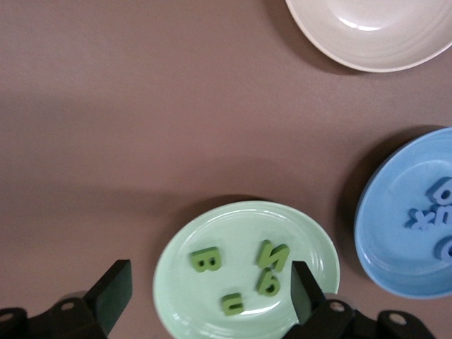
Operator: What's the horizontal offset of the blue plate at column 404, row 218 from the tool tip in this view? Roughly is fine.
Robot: About 8 in to the right.
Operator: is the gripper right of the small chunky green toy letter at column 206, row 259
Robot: Yes
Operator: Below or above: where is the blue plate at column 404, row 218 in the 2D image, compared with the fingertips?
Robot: The blue plate at column 404, row 218 appears above the fingertips in the 2D image.
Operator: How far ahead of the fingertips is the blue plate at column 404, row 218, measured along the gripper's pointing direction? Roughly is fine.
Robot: 6 in in the pointing direction.
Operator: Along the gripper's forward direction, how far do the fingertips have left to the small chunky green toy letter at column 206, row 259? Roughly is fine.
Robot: 5 in from the fingertips.
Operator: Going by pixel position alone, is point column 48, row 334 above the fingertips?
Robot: No.
